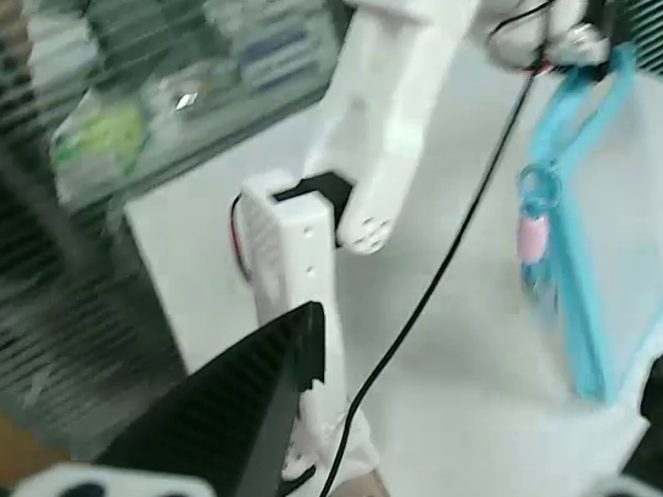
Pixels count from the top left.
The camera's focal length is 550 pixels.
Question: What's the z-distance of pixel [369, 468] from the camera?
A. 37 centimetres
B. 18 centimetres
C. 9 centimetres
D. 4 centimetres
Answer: A

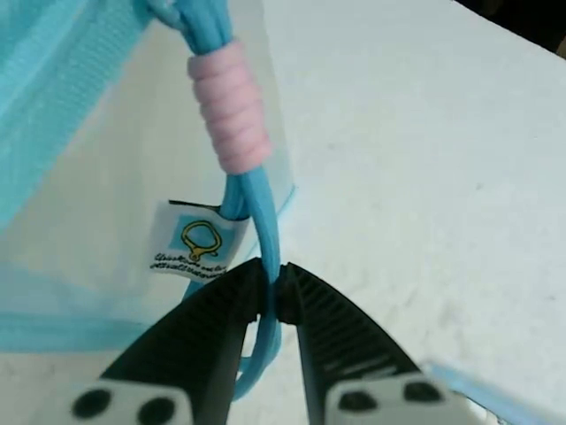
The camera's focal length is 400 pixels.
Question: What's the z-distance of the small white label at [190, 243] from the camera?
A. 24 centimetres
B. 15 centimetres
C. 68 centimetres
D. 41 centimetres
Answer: B

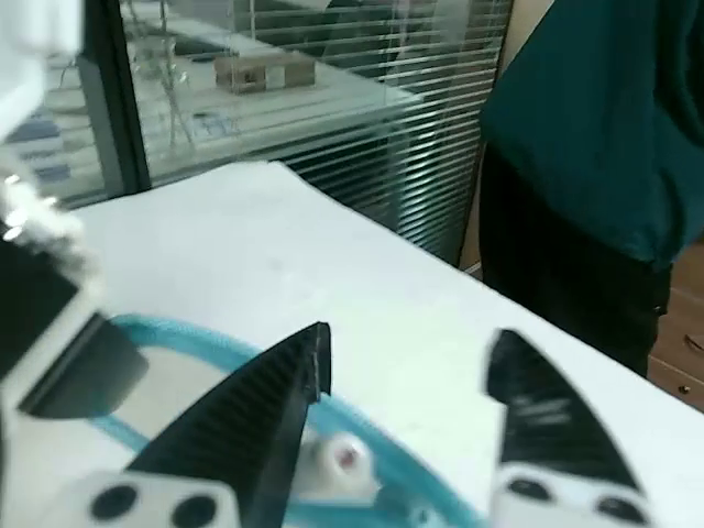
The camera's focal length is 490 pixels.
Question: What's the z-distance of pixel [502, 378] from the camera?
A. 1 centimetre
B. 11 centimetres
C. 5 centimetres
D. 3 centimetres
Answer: B

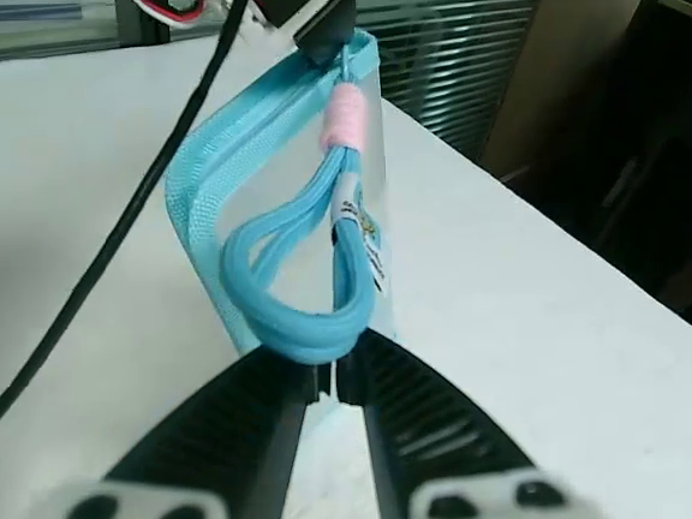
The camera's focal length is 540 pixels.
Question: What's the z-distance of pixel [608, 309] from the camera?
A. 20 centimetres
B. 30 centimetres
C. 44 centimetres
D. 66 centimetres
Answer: C

